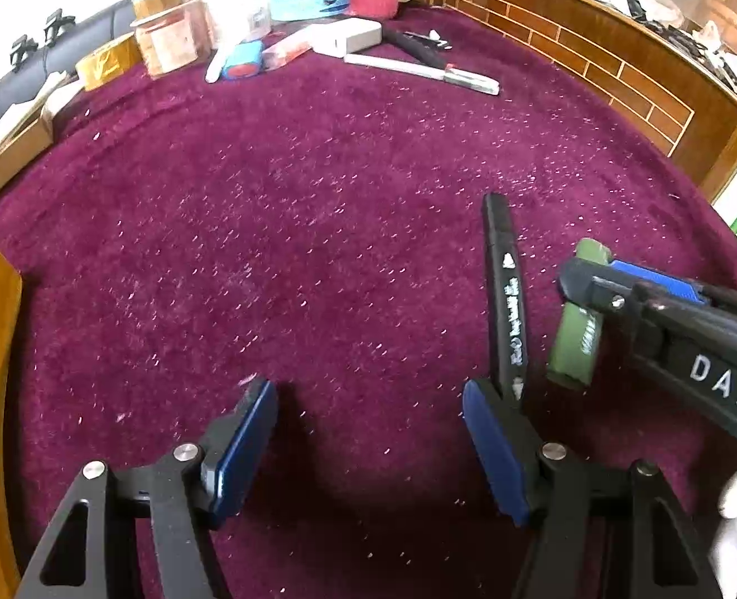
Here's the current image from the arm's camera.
<question>Does the maroon worktop at (303, 240) or the black marker at (505, 296) sit farther from the camera? Reply in plain English.</question>
<answer>For the maroon worktop at (303, 240) versus the black marker at (505, 296), the deeper object is the maroon worktop.</answer>
<question>Can you tell if the spot at pixel (247, 455) is closer to the camera than the spot at pixel (573, 397)?</question>
<answer>yes</answer>
<question>what is distance between the maroon worktop at (303, 240) and the black marker at (505, 296)
Give it in cm. No need to be exact. Reply in plain English.</question>
<answer>The distance separating the maroon worktop at (303, 240) and the black marker at (505, 296) is roughly 9cm.</answer>
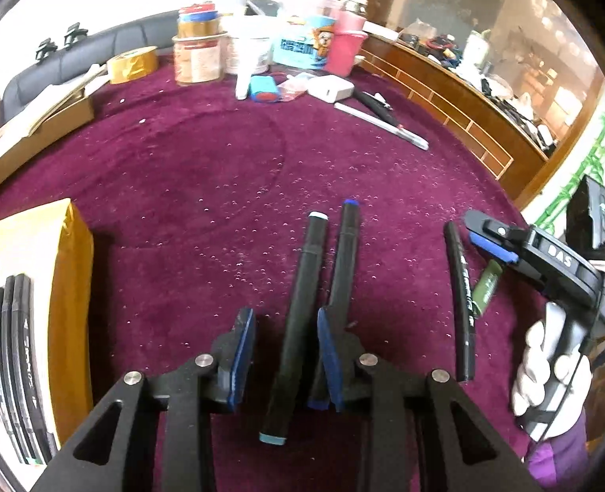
<question>Does the white charger at (331, 86) or the green lighter at (487, 286) sit farther from the camera? Reply in plain English.</question>
<answer>For the white charger at (331, 86) versus the green lighter at (487, 286), the deeper object is the white charger.</answer>
<question>Can you tell if the wooden counter at (456, 102) is closer to the camera than the spot at pixel (290, 446)?</question>
<answer>no</answer>
<question>what is distance between the spot at pixel (170, 106) and the spot at pixel (290, 446)
Give it in cm. No need to be exact. Reply in plain English.</question>
<answer>The distance separating the spot at pixel (170, 106) and the spot at pixel (290, 446) is roughly 36cm.</answer>
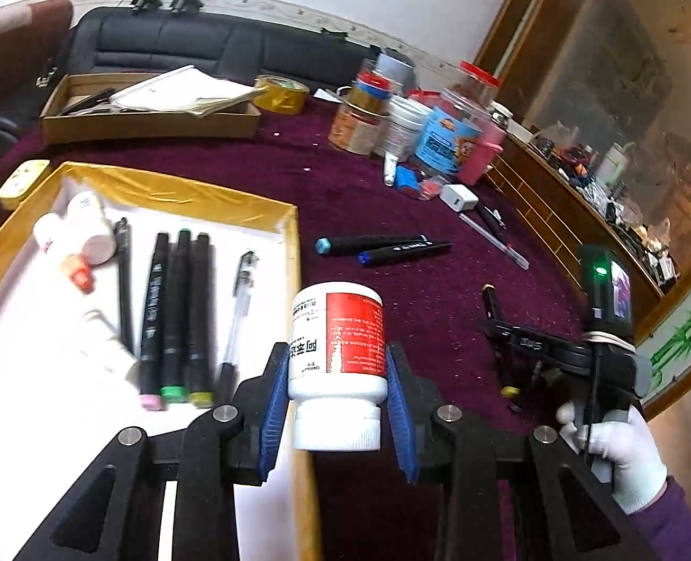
<question>Does the spot at pixel (498, 165) or the gold tray at (183, 191) sit farther from the camera? Reply in plain English.</question>
<answer>For the spot at pixel (498, 165) versus the gold tray at (183, 191), the deeper object is the spot at pixel (498, 165).</answer>
<question>Can you tell if the spot at pixel (564, 462) is closer to the camera than the spot at pixel (267, 332)?</question>
<answer>yes</answer>
<question>what is distance between the gold tray at (183, 191) and the spot at pixel (498, 165)
Give it in cm. No need to be exact. Reply in plain English.</question>
<answer>The distance separating the gold tray at (183, 191) and the spot at pixel (498, 165) is roughly 136cm.</answer>
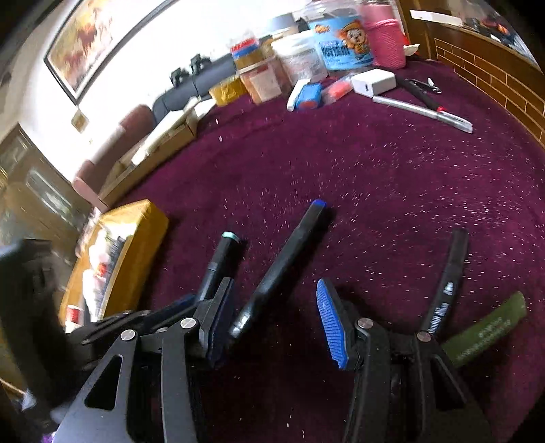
<question>Does the spot at pixel (271, 74) or the spot at pixel (138, 116) sit farther from the camera? Reply in plain English.</question>
<answer>For the spot at pixel (271, 74) versus the spot at pixel (138, 116), the deeper object is the spot at pixel (138, 116).</answer>
<question>Can you tell if the spot at pixel (417, 133) is closer to the camera than the spot at pixel (213, 110)?</question>
<answer>yes</answer>
<question>what is distance between the spot at pixel (417, 133) and the spot at pixel (250, 334)
Give it in cm. No need to be exact. Reply in plain English.</question>
<answer>The distance separating the spot at pixel (417, 133) and the spot at pixel (250, 334) is roughly 25cm.</answer>
